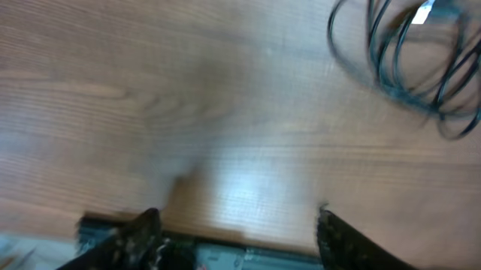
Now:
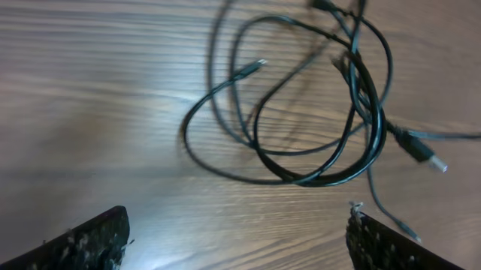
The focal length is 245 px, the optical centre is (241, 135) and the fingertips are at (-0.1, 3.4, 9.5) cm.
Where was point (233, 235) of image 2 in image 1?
[354, 125]
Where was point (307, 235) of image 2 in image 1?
[423, 150]
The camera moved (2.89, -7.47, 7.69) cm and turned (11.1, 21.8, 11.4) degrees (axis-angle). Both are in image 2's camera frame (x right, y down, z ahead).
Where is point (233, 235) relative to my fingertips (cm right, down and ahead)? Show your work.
Same point in image 1: (354, 125)
Lens distortion: small
Without the rotation = (354, 125) rotated by (-11.1, -21.8, -11.4) degrees = (255, 160)
Shift in y = 160 − 235 = -75 px
Pixels from centre = 160 − 135 = 25 px
Depth = (focal length × move down − pixels from centre × move ahead) ÷ shift = (245 × (-7.47) − 25 × 7.69) ÷ (-75) = (-1830.15 − 192.25) ÷ (-75) = -2022.4 ÷ (-75) = 27.0 cm
Right of the camera = (x − centre x) × depth ÷ focal length = (233 − 241) × 27.0 ÷ 245 = -0.9 cm
Down from the camera = (y − centre y) × depth ÷ focal length = (235 − 135) × 27.0 ÷ 245 = 11.0 cm
Offset = (right, down, depth) − fingertips = (-0.9, 11.0, 27.0) − (-0.1, 3.4, 9.5) = (-0.8, 7.6, 17.5) cm
Is that point where the fingertips would close? no
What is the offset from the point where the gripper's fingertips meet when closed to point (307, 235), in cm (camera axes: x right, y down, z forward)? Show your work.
Same point in image 1: (423, 150)
Lens distortion: small
Without the rotation = (423, 150) rotated by (-11.1, -21.8, -11.4) degrees = (312, 169)
Shift in y = 169 − 235 = -66 px
Pixels from centre = 169 − 135 = 34 px
Depth = (focal length × move down − pixels from centre × move ahead) ÷ shift = (245 × (-7.47) − 34 × 7.69) ÷ (-66) = (-1830.15 − 261.46) ÷ (-66) = -2091.61 ÷ (-66) = 31.7 cm
Right of the camera ≈ 8.7 cm
Down from the camera ≈ 13.0 cm
Offset = (right, down, depth) − fingertips = (8.7, 13.0, 31.7) − (-0.1, 3.4, 9.5) = (8.8, 9.6, 22.2) cm
Is that point where the fingertips would close? no
